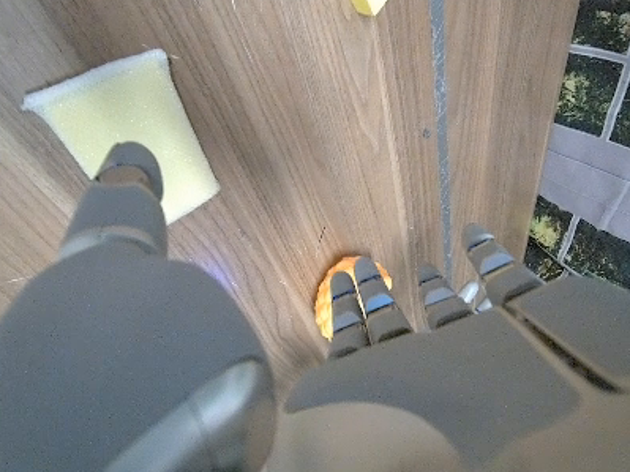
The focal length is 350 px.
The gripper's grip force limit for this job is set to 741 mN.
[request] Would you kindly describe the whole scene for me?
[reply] A grey robotic hand reaches over a wood-grain surface with a dark grey stripe running along it. A pale yellow square item with white edging lies near the thumb, and a round orange object is partly hidden behind the fingers. Part of a yellow object shows at the top, and a patterned area of dark green panels and grey bands is visible at the right.
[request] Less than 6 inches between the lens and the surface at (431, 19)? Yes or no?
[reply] No
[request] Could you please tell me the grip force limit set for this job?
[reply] The grip force limit for this job is 741 mN.
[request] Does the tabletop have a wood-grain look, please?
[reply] Yes, it does.
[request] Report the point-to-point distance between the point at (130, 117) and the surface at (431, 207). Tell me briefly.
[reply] Somewhere around 15 inches.
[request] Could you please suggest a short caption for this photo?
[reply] Robot hand over a wooden table
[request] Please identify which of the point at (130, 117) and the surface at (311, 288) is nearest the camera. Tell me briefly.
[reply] Should be the point at (130, 117).
